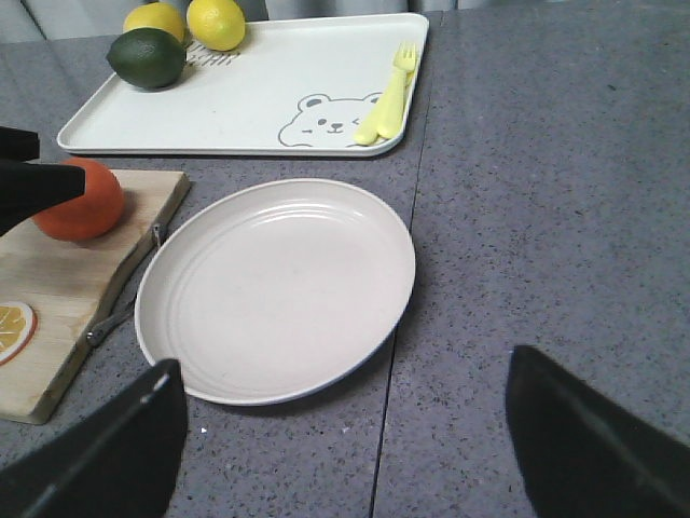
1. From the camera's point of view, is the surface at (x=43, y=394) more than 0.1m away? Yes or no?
yes
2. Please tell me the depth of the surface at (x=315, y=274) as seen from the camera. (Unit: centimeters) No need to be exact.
It's 40cm away.
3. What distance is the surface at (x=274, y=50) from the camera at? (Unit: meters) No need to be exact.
The camera is 0.66m from the surface at (x=274, y=50).
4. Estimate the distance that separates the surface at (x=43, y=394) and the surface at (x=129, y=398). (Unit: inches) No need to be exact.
Roughly 12in in a straight line.
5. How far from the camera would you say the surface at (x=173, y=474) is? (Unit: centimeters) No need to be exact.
Roughly 10cm from the viewpoint.
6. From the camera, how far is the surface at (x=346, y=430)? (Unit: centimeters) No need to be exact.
It's 31cm away.
